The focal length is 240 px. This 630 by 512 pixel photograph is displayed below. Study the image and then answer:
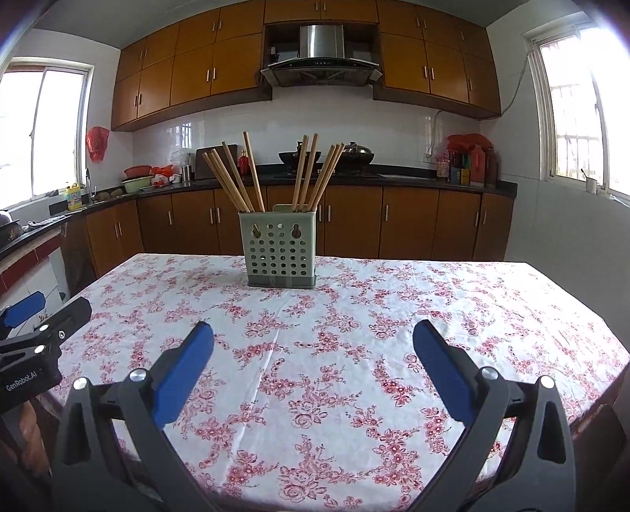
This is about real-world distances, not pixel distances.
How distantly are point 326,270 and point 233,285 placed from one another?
0.196 m

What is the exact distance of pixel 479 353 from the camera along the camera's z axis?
253 mm

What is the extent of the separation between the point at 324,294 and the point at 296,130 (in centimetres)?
184.7

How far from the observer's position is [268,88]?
1.619 meters

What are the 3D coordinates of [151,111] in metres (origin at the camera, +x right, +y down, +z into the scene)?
(-1.417, -1.268, 1.458)

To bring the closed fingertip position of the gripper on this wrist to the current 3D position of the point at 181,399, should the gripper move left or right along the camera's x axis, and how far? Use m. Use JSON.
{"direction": "left", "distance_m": 0.052}

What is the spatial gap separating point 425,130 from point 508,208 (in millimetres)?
989

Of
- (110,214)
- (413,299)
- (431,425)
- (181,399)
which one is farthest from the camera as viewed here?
(110,214)

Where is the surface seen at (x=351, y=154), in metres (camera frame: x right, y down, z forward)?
(0.264, -0.716, 1.574)

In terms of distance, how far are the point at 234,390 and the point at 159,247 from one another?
1889 mm

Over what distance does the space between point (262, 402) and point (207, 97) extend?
2.013 metres

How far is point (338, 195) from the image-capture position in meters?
1.502

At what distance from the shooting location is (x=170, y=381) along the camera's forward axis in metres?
0.066

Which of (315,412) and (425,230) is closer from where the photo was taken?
(315,412)

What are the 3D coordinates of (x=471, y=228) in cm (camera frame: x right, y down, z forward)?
(117.7, -21.2, 152.1)

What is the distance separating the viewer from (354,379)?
242 mm

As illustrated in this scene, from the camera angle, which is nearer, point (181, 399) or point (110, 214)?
point (181, 399)

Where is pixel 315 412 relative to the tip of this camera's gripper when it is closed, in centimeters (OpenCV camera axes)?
(0.0, 11.5, 7.3)

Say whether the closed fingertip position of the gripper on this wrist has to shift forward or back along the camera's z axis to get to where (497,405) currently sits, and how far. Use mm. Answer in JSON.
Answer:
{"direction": "back", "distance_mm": 82}

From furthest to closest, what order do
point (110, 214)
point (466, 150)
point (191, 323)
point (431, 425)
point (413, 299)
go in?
1. point (466, 150)
2. point (110, 214)
3. point (413, 299)
4. point (191, 323)
5. point (431, 425)

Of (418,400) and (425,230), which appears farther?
(425,230)

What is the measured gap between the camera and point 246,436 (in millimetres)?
170

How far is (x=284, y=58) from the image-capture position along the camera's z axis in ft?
5.230

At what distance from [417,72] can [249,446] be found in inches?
83.26

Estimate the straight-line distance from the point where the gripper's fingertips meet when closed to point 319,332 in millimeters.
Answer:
205

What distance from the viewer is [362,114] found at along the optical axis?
1790mm

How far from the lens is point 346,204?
152.3 cm
